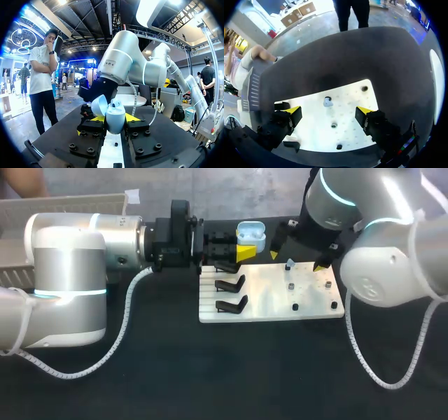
The spot at (128, 62) sits 20.3 centimetres from the camera.
The estimated distance from the spot at (159, 105) to the case at (115, 120) is 143.1 centimetres.
Of the spot at (133, 53) and the case at (115, 120), the one in front from the camera's view is the case at (115, 120).
